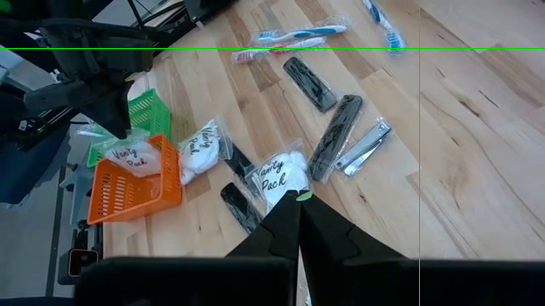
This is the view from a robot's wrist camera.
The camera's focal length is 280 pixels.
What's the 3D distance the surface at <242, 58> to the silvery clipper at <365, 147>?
28.7 centimeters
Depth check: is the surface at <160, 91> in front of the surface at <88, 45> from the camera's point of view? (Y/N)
N
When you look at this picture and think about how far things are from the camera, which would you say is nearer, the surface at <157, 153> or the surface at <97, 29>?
the surface at <97, 29>
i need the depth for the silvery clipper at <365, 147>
34.3 centimeters
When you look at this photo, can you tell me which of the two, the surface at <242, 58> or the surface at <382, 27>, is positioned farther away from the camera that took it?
the surface at <242, 58>
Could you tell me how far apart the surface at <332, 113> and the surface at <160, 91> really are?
38.5 centimeters
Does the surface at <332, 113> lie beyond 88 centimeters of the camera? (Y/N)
N
